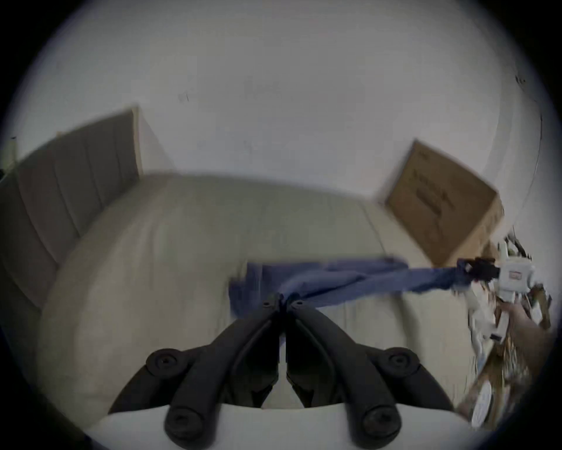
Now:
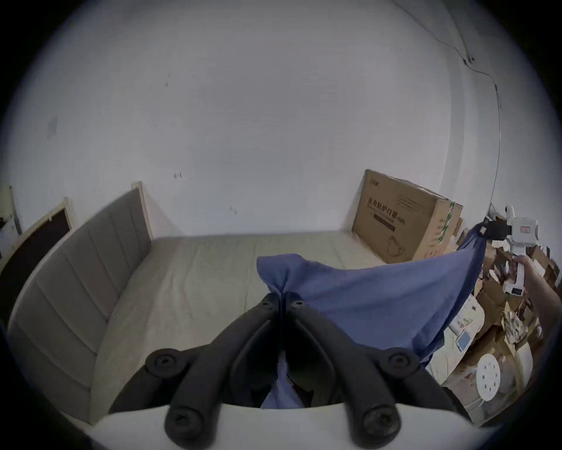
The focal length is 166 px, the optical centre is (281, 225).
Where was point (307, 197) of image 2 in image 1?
[343, 147]
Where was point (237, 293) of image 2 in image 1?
[229, 252]
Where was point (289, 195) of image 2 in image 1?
[322, 140]
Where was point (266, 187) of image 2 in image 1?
[295, 122]
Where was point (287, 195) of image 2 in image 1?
[319, 139]
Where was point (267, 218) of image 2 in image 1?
[288, 164]
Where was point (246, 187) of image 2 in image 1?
[269, 117]
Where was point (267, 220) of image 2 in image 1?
[288, 167]
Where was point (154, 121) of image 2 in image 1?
out of view
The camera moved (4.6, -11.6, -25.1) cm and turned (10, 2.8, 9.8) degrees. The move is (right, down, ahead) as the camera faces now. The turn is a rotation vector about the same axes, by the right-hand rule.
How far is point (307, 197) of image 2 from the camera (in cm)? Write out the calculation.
In image 1: (343, 147)
Lens distortion: too large to triangulate
Estimated depth: about 107.8 cm
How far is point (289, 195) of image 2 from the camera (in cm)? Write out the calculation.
In image 1: (322, 140)
Lens distortion: too large to triangulate
Estimated depth: about 104.5 cm
